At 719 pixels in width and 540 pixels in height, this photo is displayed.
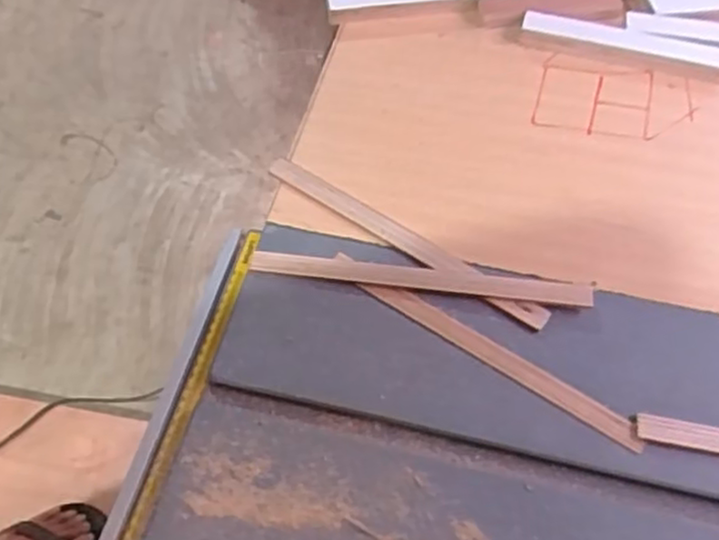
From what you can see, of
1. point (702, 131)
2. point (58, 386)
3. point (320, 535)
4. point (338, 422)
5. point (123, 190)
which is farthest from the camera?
point (123, 190)

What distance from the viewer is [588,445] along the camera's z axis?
1.736ft

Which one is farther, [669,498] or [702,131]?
[702,131]

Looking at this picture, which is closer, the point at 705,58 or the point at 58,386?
the point at 705,58

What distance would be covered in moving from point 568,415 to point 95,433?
101.0 centimetres

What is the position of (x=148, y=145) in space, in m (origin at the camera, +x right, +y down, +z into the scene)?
(-0.529, -0.313, 1.810)

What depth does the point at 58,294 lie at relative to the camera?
1.56 metres

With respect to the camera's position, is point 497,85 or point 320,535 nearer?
point 320,535

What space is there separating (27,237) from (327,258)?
4.150ft

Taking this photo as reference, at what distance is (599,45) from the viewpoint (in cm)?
75.2

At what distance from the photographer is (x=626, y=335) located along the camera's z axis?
57.5 cm

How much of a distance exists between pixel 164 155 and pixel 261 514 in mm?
1429

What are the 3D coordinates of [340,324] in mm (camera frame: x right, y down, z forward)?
(-15, 43, 579)

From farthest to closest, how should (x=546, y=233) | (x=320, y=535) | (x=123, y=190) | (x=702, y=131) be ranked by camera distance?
(x=123, y=190) → (x=702, y=131) → (x=546, y=233) → (x=320, y=535)

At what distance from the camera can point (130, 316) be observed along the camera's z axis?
1532 millimetres

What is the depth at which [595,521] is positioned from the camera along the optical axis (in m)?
0.50

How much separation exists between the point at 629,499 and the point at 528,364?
119 mm

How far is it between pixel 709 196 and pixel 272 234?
1.301 feet

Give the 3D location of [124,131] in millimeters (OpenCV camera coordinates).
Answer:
(-588, -347, 1808)

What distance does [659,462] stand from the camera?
1.707 feet

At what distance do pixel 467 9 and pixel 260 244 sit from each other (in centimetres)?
36.5

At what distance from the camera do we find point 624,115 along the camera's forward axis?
70.4 cm

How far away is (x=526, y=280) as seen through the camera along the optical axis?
0.59 m
